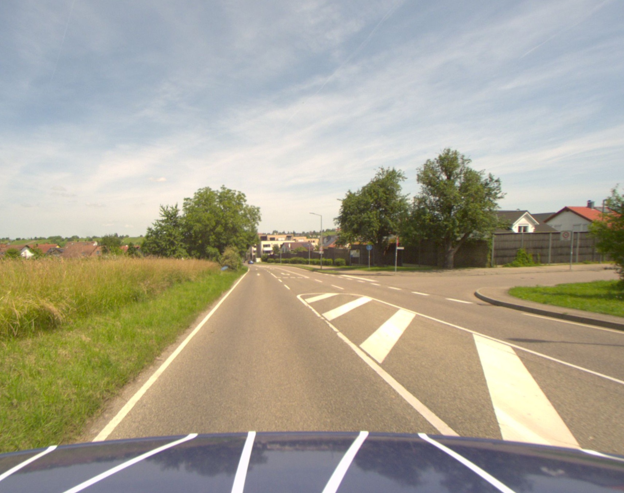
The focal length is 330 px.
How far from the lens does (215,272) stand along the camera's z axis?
2771 cm

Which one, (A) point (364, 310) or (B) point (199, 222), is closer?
(A) point (364, 310)

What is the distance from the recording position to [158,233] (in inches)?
1709

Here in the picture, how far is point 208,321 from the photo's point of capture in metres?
8.75

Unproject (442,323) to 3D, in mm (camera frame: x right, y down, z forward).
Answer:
(3275, 2033, 9358)

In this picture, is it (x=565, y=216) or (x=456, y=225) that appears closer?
(x=456, y=225)

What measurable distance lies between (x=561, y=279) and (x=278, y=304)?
2443 cm

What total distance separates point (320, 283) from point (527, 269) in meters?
20.8

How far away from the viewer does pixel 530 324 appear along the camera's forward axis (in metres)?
9.68

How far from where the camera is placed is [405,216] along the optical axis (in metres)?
36.3

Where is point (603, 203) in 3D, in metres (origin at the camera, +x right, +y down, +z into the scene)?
(10.35, -1.50, 14.42)

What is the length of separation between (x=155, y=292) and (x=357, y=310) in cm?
688

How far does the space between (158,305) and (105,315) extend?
2766 millimetres

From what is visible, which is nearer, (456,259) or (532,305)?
(532,305)

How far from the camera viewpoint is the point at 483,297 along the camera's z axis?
14923 millimetres

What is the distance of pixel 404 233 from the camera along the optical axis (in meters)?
37.3

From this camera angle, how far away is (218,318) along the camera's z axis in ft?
30.1

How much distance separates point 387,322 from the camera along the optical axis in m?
9.10

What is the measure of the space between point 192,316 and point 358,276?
26.0 metres

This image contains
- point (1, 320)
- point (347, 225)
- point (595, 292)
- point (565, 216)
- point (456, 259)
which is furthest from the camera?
point (565, 216)

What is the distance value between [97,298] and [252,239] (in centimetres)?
3877

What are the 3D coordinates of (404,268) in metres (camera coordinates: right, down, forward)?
(9.23, 2.43, 37.38)

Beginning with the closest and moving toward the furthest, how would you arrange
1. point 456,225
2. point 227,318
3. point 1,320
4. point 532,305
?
point 1,320, point 227,318, point 532,305, point 456,225
